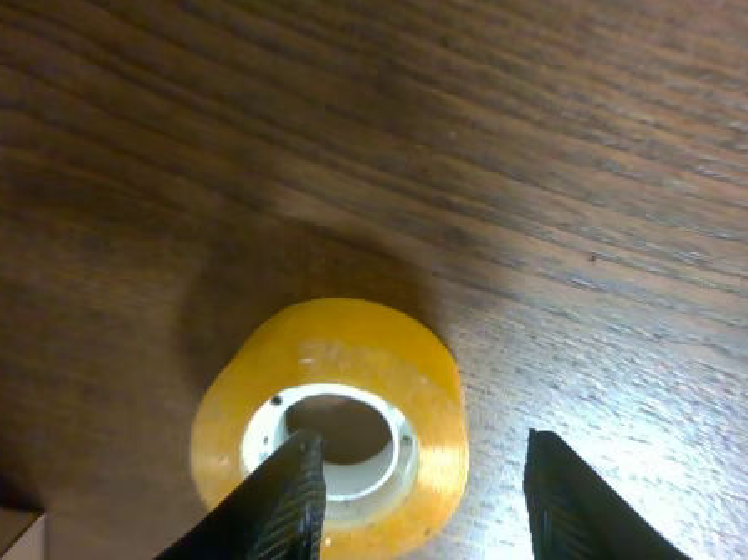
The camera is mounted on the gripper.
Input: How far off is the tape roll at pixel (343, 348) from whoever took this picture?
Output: 10 centimetres.
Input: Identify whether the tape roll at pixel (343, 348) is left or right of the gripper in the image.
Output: Left.
